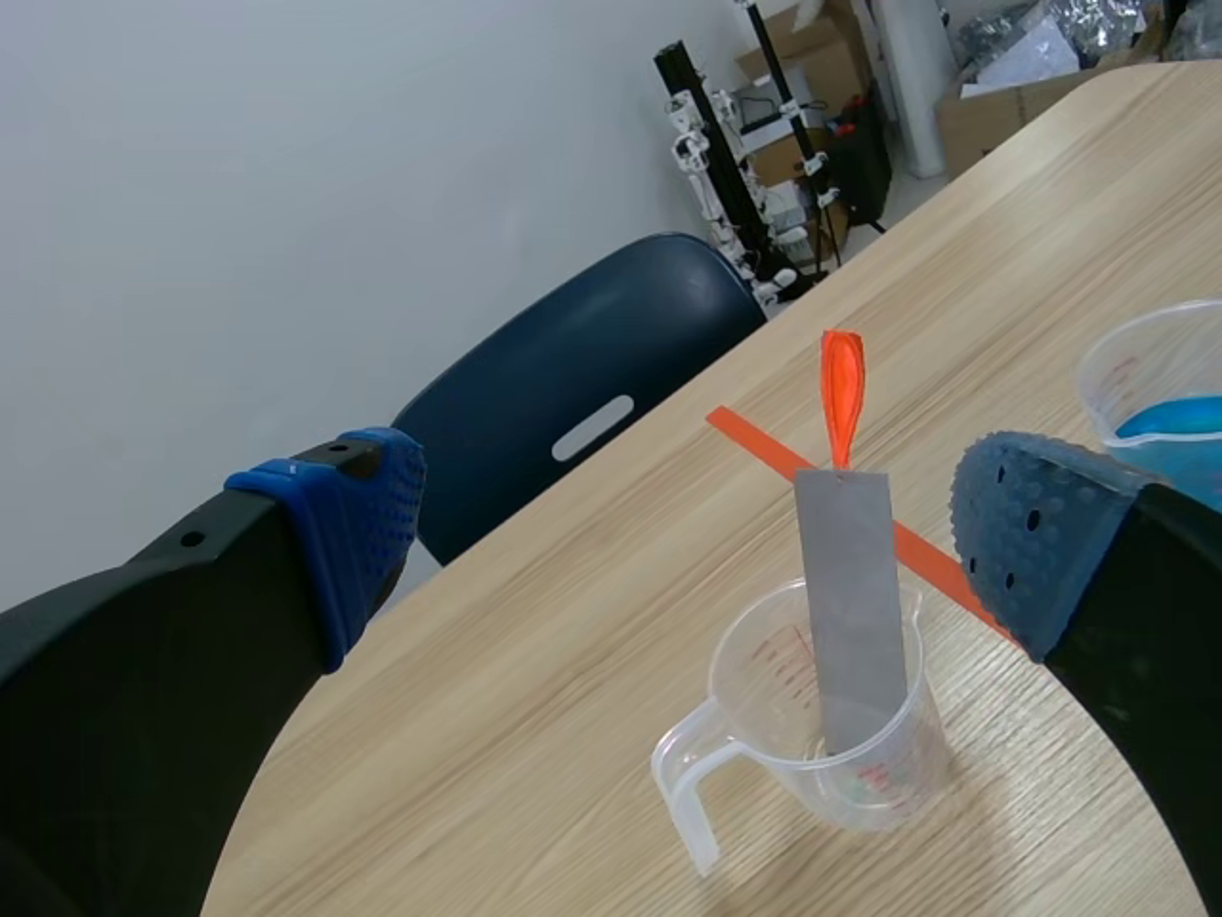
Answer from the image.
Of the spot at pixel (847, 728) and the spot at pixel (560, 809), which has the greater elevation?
spot at pixel (847, 728)

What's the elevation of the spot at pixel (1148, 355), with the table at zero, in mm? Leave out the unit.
66

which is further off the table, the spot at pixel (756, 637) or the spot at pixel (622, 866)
spot at pixel (756, 637)

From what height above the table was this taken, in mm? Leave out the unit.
352

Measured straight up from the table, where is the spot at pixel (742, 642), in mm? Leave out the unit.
75

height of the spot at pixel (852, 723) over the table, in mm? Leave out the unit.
27

